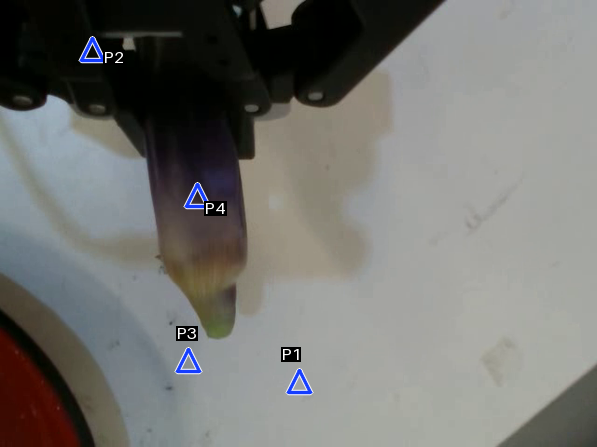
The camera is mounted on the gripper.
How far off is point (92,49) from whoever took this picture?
About 4.0 inches.
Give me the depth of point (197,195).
About 5.9 inches.
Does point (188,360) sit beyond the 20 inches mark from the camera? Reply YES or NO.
NO.
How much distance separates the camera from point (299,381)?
About 10.9 inches.
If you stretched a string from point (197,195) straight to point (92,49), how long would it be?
About 2.1 inches.
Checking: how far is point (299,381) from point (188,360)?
About 2.2 inches.
